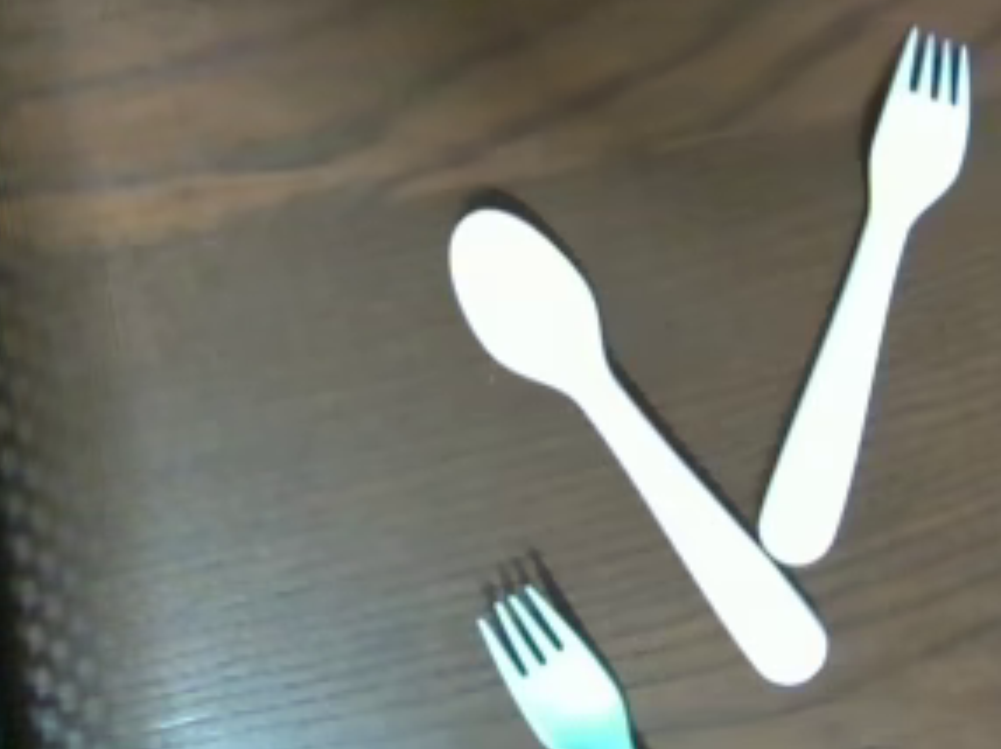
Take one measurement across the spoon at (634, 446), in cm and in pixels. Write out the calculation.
True span ≈ 16.0 cm
Endpoints: (463, 217), (808, 677)
Span in pixels = sqrt((808 - 463)^2 + (677 - 217)^2) = 575 px
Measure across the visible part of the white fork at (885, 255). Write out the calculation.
True span ≈ 15.8 cm
Endpoints: (794, 561), (950, 42)
Span in pixels = sqrt((950 - 794)^2 + (561 - 42)^2) = 542 px
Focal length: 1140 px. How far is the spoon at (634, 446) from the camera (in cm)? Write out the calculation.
Distance = focal length * true span / span in pixels = 1140 * 16.0 / 575 = 31.7 cm
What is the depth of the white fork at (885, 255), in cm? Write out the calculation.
Distance = focal length * true span / span in pixels = 1140 * 15.8 / 542 = 33.2 cm
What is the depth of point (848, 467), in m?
0.321
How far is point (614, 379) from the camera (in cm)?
32.4
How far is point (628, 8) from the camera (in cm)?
32.7
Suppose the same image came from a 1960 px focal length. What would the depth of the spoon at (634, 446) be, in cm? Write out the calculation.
Distance = focal length * true span / span in pixels = 1960 * 16.0 / 575 = 54.5 cm
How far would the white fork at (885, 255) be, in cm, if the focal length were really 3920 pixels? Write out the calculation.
Distance = focal length * true span / span in pixels = 3920 * 15.8 / 542 = 114.3 cm
